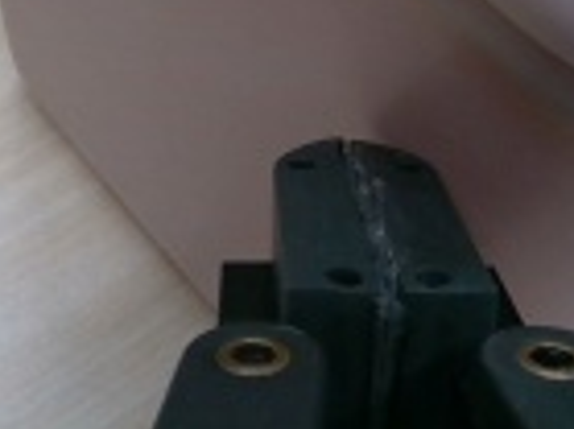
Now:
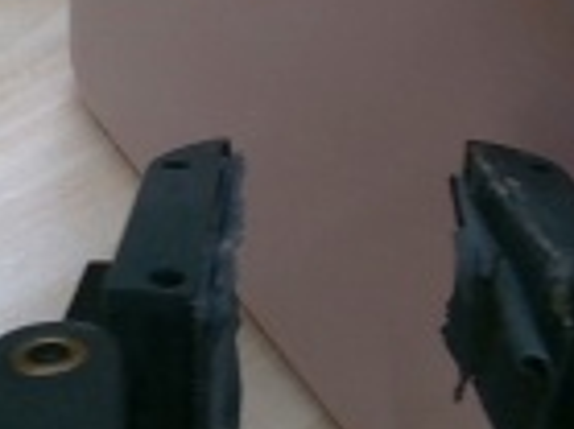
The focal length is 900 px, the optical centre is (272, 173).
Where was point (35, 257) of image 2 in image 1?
[24, 306]
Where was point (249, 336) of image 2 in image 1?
hidden
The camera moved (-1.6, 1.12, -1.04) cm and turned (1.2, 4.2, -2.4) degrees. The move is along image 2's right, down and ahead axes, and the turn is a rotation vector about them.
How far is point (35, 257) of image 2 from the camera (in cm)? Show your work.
Same point in image 1: (24, 306)
Lens distortion: small
Without the rotation = (24, 306) rotated by (-1.2, -4.2, 2.4) degrees = (-55, 317)
Disparity in x = -55 - 35 = -90 px
Pixels from centre = -55 - 272 = -327 px
Depth = (focal length * move right - pixels from centre * move ahead) / disparity = (900 * (-1.6) - (-327) * (-1.04)) / (-90) = (-1440 - 340.08) / (-90) = -1780.08 / (-90) = 19.8 cm
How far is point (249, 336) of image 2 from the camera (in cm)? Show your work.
Same point in image 1: hidden, so can't triangulate
Estimated depth ~ 19.5 cm
